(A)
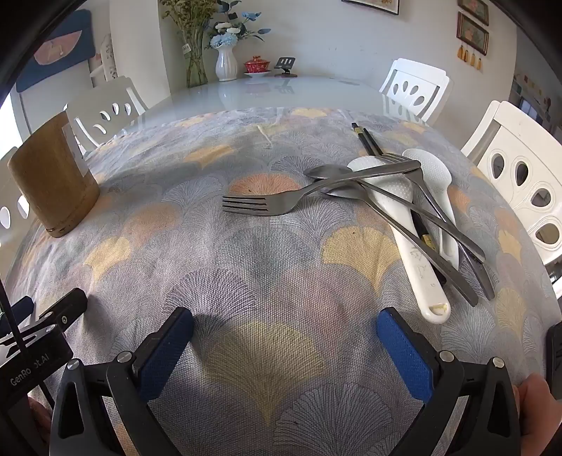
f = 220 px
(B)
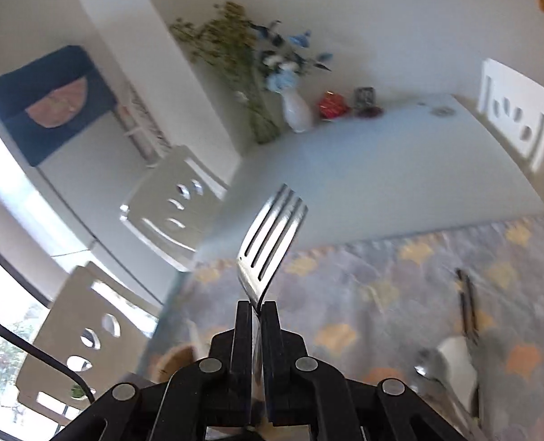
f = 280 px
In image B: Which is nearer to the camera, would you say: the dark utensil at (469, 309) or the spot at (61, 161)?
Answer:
The dark utensil at (469, 309)
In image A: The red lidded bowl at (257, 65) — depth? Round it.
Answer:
64 cm
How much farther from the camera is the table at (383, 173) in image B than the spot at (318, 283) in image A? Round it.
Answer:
47 cm
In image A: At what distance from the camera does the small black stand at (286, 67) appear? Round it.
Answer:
64 cm
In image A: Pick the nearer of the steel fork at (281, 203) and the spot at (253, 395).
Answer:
The spot at (253, 395)
